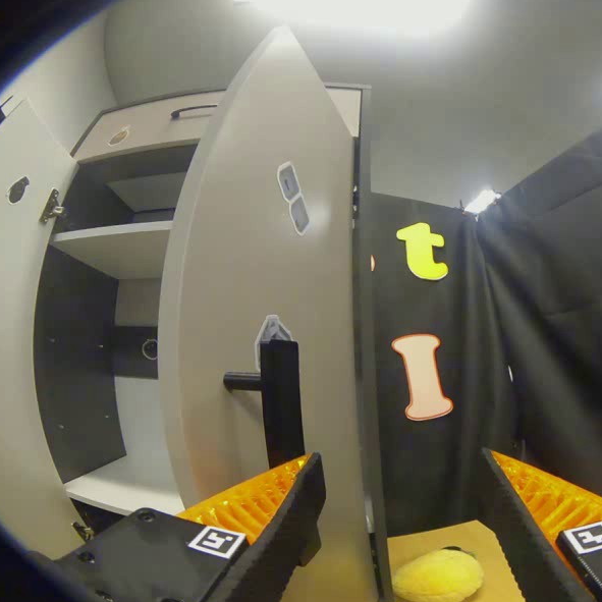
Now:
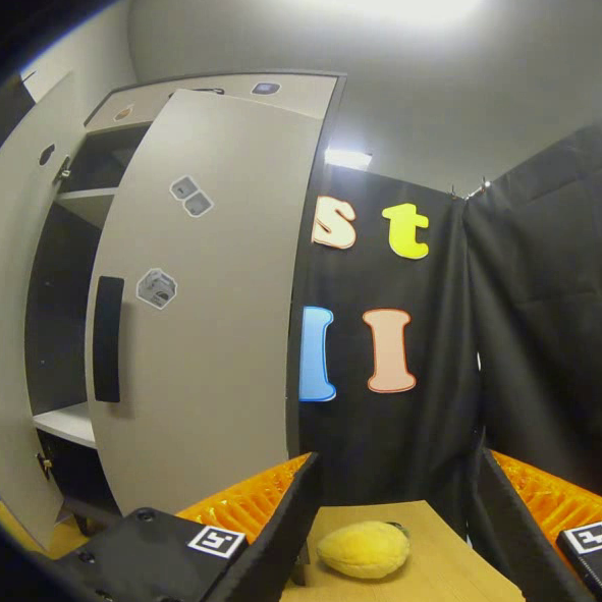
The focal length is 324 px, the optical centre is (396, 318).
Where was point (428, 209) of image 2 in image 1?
[441, 227]
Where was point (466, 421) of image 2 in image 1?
[506, 440]
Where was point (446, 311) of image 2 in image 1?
[473, 330]
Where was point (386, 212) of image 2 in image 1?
[400, 233]
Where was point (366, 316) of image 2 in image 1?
[395, 344]
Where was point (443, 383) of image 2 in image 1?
[479, 405]
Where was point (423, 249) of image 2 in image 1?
[442, 268]
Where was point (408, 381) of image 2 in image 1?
[445, 406]
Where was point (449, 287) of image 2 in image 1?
[473, 306]
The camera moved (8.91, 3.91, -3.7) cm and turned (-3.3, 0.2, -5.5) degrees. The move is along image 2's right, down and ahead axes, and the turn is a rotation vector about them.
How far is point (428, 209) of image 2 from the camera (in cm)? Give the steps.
Match in image 1: (441, 227)
Lens distortion: too large to triangulate
Depth by eye ~ 127.7 cm
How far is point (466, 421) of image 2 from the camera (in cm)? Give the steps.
Match in image 1: (506, 440)
Lens distortion: too large to triangulate
Depth by eye ~ 108.7 cm
